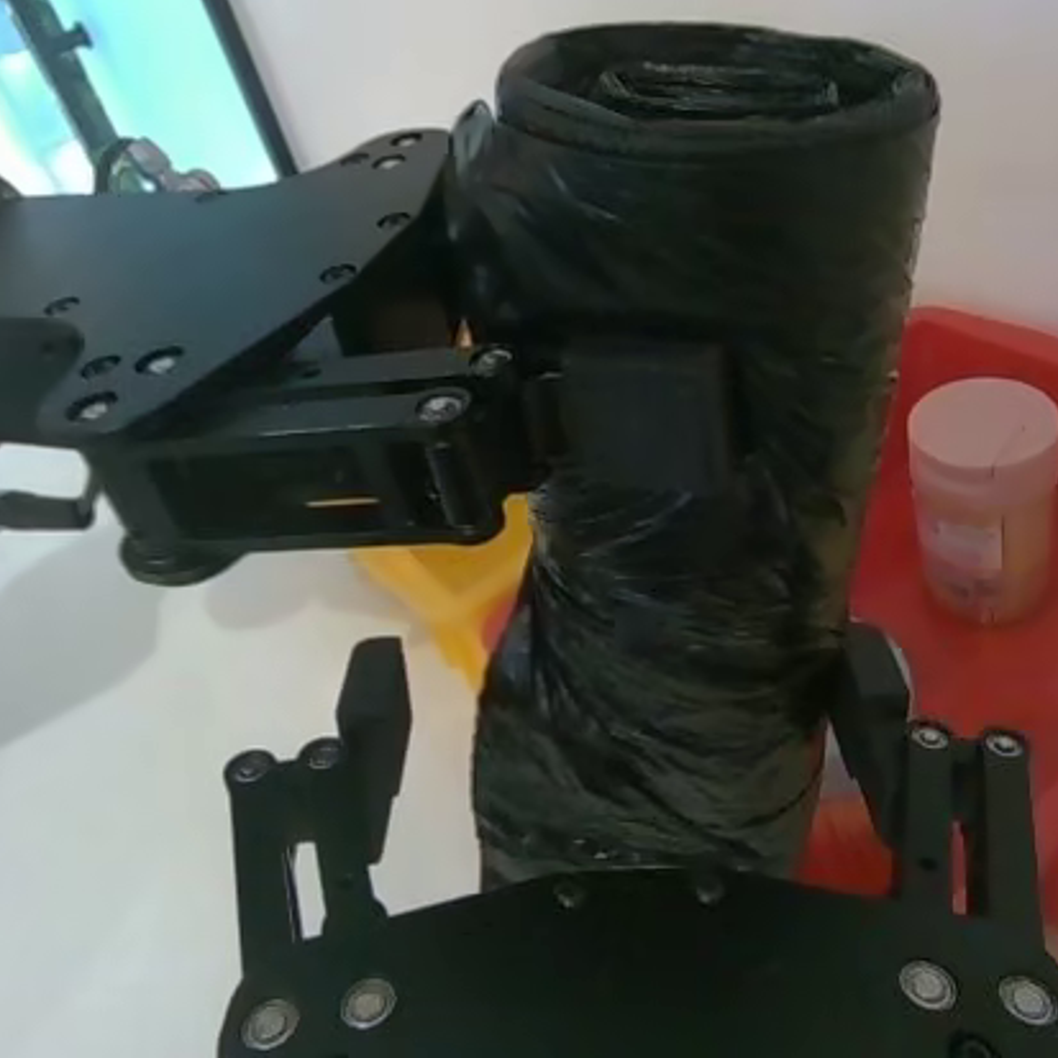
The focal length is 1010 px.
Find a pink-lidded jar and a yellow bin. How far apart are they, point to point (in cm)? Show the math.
Pink-lidded jar: at (987, 436), depth: about 33.6 cm
Yellow bin: at (434, 590), depth: about 36.2 cm
Gap across the image: about 19.7 cm
Depth gap = 36.2 - 33.6 = 2.6 cm
Distance = sqrt(gap across the image^2 + depth gap^2) = sqrt(19.7^2 + 2.6^2) = 19.9 cm
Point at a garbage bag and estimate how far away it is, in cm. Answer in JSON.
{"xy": [703, 185], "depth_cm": 9.6}
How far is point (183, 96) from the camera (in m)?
1.078
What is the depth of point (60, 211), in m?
0.163
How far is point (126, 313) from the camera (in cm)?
12.8
